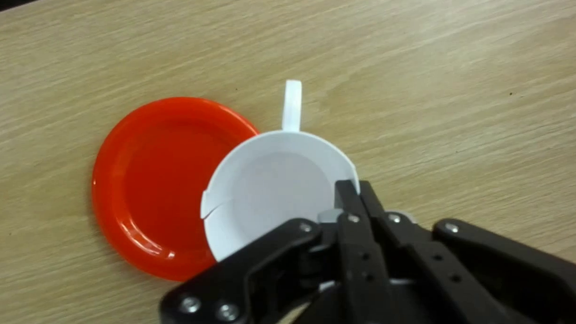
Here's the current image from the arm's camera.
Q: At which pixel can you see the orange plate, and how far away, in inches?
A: (146, 189), 10.3 inches
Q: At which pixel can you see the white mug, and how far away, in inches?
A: (279, 189), 7.3 inches
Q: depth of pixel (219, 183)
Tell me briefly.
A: Roughly 7.1 inches.
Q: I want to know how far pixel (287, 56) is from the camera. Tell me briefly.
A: Maybe 10.4 inches.
